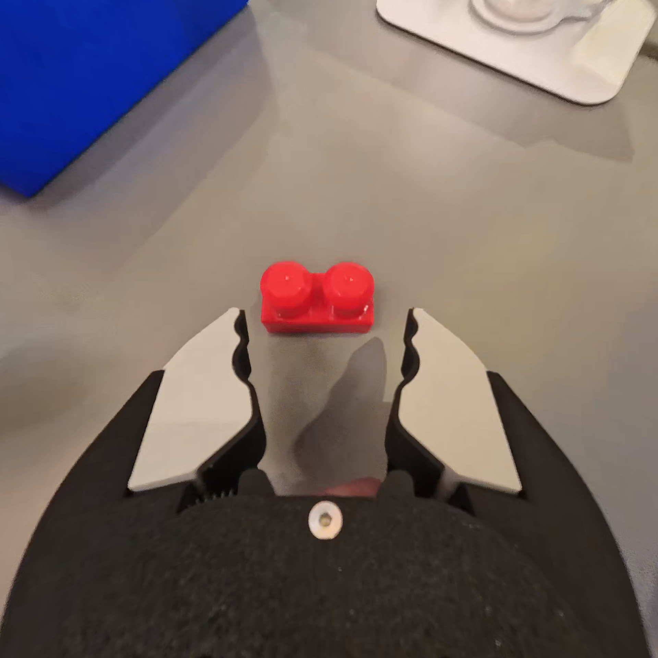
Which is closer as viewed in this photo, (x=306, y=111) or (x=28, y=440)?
(x=28, y=440)

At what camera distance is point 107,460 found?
0.062 meters

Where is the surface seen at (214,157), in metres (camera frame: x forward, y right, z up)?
(0.209, -0.087, 0.130)

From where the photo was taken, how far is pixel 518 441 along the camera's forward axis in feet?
0.219

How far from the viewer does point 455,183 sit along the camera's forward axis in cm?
20.6

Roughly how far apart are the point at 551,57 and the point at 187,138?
0.317 metres

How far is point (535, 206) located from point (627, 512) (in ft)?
0.634

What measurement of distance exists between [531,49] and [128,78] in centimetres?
33.5

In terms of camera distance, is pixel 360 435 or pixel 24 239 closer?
pixel 360 435

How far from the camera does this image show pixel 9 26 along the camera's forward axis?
0.145 meters

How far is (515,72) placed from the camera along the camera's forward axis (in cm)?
23.4

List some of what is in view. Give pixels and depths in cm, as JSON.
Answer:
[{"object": "grey tabletop", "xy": [463, 231], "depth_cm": 19.4}, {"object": "white flat-based stand", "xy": [527, 53], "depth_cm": 24.1}, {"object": "red two-stud block", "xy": [317, 302], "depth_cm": 15.4}, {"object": "blue bin", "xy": [89, 78], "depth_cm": 18.5}]

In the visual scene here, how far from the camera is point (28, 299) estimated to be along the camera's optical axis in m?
0.175

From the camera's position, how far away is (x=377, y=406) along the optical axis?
15.9 centimetres

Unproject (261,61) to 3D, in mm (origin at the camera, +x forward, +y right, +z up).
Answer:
(239, -59, 232)

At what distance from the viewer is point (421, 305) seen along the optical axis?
0.584 ft

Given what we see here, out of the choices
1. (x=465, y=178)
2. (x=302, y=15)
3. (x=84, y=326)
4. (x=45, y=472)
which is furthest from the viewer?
(x=302, y=15)

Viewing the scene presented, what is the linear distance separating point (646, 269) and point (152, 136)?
369mm
